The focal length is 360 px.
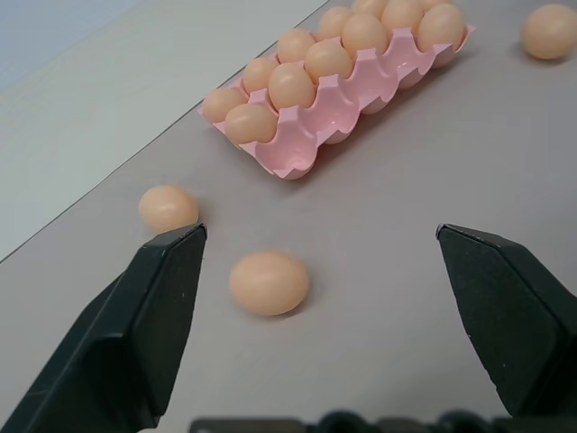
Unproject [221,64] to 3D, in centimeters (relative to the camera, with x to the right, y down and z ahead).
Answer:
(-8.3, -18.9, 43.2)

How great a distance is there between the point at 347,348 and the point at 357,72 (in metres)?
0.23

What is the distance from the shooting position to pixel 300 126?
280mm

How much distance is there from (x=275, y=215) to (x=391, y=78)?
0.488ft

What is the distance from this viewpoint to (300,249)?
23.7 centimetres

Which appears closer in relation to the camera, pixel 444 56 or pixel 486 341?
pixel 486 341

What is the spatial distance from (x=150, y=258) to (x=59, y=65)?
65.4 cm

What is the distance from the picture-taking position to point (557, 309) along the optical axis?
61mm

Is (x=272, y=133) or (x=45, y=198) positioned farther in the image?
(x=45, y=198)

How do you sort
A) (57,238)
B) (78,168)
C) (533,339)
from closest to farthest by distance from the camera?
(533,339) < (57,238) < (78,168)

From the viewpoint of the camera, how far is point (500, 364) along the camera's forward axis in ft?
0.25

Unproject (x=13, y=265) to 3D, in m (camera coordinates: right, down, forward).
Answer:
(-0.239, 0.040, 0.302)

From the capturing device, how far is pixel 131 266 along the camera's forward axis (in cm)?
7.1

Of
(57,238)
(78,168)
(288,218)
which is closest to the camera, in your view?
(288,218)

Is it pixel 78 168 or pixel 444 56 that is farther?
pixel 78 168

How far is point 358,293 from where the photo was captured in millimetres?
205

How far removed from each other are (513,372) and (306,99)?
26.1cm

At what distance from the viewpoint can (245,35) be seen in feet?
1.52

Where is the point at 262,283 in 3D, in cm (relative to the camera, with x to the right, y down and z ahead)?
(-1.5, 3.6, 19.6)

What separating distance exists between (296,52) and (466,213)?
21.3 cm

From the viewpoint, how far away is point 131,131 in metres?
0.39

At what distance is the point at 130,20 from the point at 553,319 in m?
0.73

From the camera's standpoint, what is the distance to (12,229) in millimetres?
334
